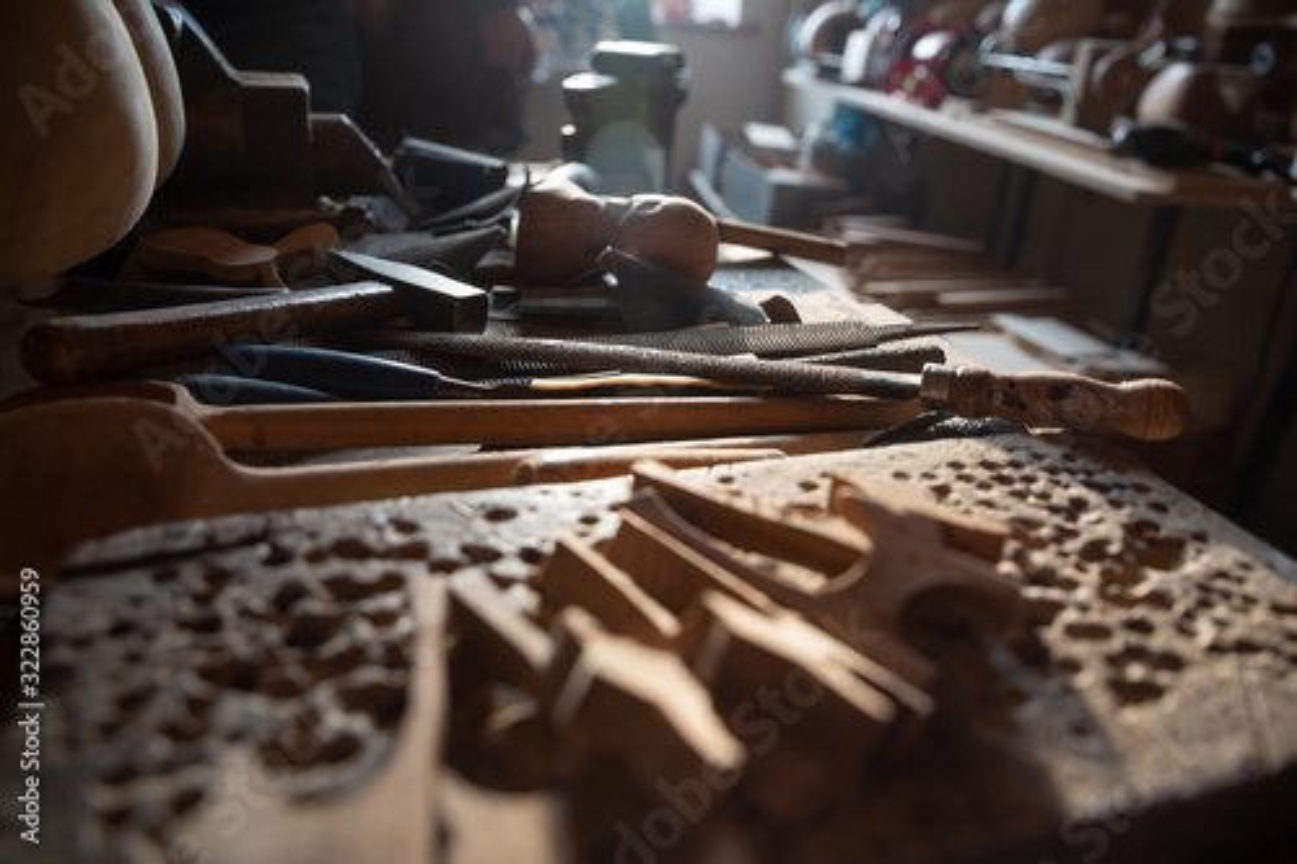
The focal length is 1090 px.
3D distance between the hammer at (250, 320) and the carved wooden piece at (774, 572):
327 millimeters
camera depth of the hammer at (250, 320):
565 millimeters
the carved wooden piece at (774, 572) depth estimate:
381 millimeters
